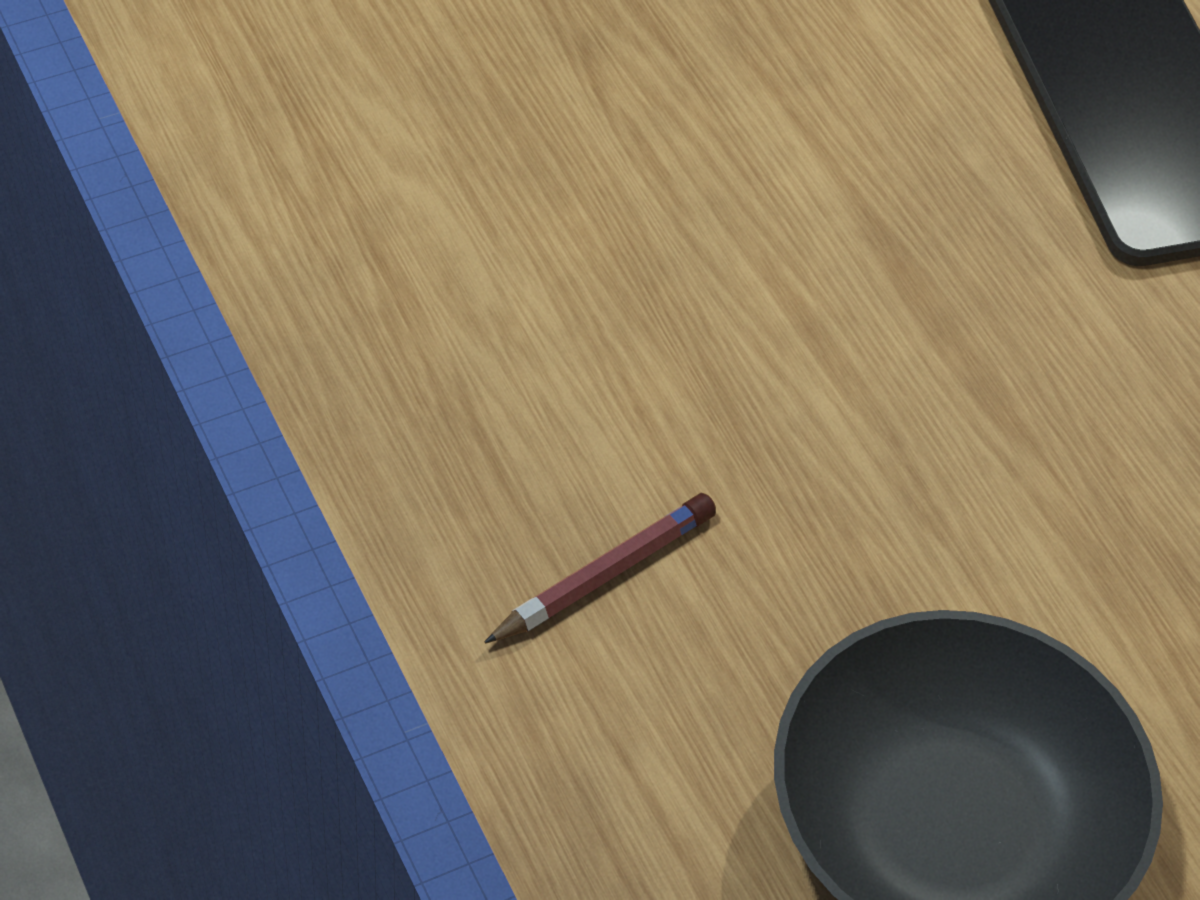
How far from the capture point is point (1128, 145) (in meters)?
0.908

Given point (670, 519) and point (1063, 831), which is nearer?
point (1063, 831)

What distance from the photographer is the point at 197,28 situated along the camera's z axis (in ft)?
3.033

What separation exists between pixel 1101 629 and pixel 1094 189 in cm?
17.7

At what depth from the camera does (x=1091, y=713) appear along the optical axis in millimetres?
759

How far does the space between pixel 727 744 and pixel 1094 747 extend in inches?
4.30

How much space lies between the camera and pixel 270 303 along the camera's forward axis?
853 mm

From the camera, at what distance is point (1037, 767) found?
76.4 centimetres

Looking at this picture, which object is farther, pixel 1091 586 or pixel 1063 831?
pixel 1091 586

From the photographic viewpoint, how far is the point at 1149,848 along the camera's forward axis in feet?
2.379

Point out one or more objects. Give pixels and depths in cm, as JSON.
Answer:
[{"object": "bowl", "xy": [965, 767], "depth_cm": 76.3}]

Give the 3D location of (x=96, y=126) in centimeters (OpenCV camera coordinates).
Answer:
(-14.0, -9.0, 71.0)

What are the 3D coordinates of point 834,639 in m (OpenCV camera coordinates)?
(0.073, 0.059, 0.791)

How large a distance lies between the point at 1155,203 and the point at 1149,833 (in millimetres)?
259

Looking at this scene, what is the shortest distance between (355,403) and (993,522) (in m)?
0.211

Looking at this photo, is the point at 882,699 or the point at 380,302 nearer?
the point at 882,699

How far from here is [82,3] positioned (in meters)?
0.928

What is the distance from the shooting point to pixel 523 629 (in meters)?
0.780
